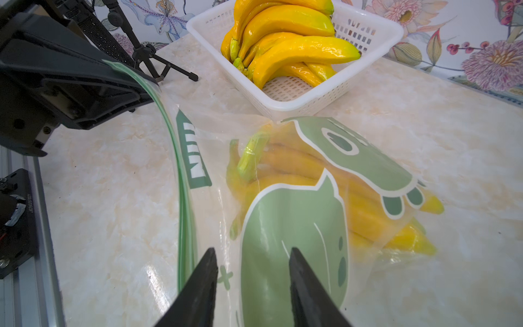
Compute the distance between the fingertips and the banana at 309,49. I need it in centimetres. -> 29.0 cm
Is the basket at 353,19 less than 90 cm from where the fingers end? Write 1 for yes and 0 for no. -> 1
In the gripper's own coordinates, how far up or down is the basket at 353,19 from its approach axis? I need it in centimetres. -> up: 14.7 cm
